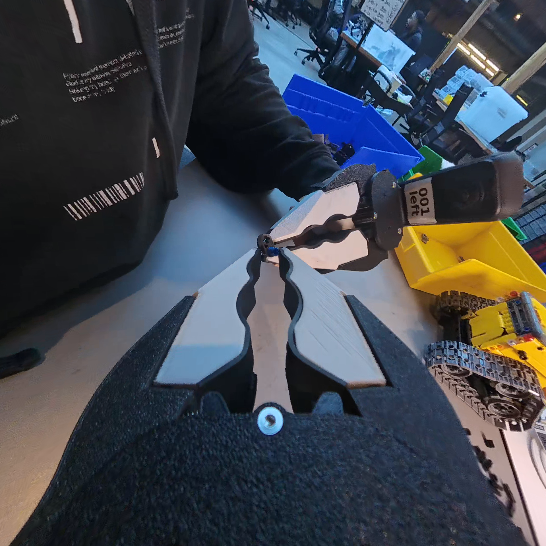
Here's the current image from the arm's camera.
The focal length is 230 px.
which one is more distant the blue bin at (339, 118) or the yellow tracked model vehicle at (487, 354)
the blue bin
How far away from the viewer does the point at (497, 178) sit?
15.0 centimeters
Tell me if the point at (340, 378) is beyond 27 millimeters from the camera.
yes
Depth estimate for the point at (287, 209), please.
36.7 centimeters
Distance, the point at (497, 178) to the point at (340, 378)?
17.9 centimeters
